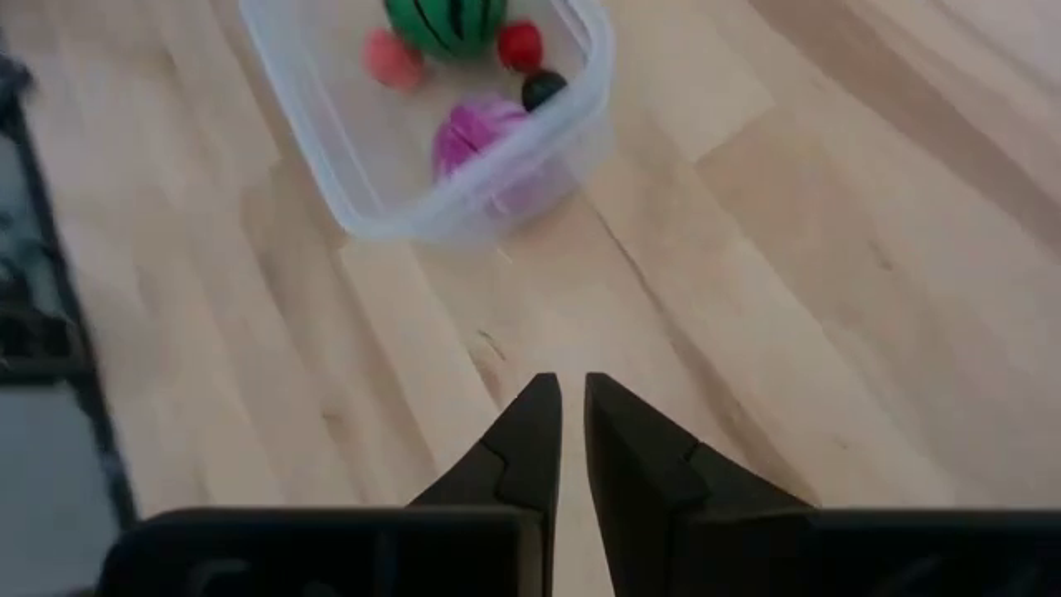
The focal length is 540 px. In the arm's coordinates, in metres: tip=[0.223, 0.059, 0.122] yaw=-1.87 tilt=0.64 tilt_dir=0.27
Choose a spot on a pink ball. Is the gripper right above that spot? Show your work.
Pink ball: pixel (393, 60)
Where the gripper would land: (673, 396)
Gap right in the image ≈ -0.135 m
Gap up in the image ≈ 0.176 m
Image right, in the arm's axes = (cos(yaw), sin(yaw)) = (cos(-1.87), sin(-1.87)) = (-0.295, -0.956)
Image up, in the arm's axes = (-sin(yaw), cos(yaw)) = (0.956, -0.295)
Move = gap right · image right + gap up · image up = -0.135 · (-0.295, -0.956) + 0.176 · (0.956, -0.295) = (0.208, 0.077) m
Target = tip + move = (0.223, 0.059) + (0.208, 0.077) = (0.431, 0.136) m
Distance to move = √(0.208² + 0.077²) = 0.222 m
Lined up (within 0.02 m)? 0.222 ≥ 0.02, so no
